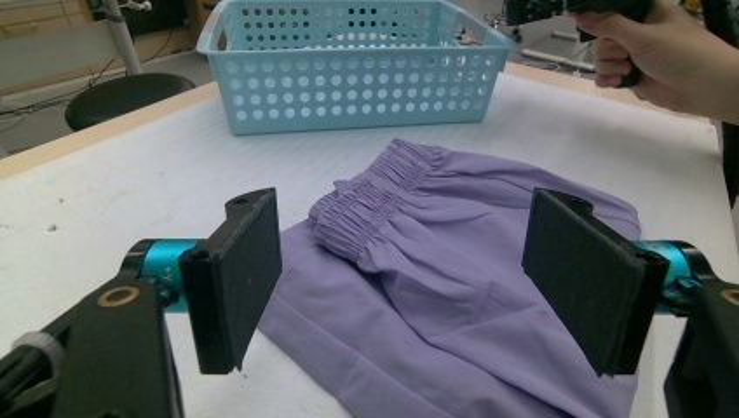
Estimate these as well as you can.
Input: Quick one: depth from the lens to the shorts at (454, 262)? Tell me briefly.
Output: 21.6 centimeters from the camera.
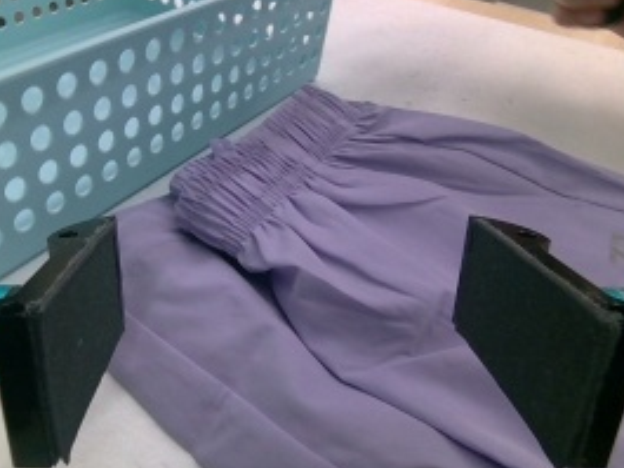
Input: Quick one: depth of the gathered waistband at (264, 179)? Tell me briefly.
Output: 22.3 centimeters from the camera.
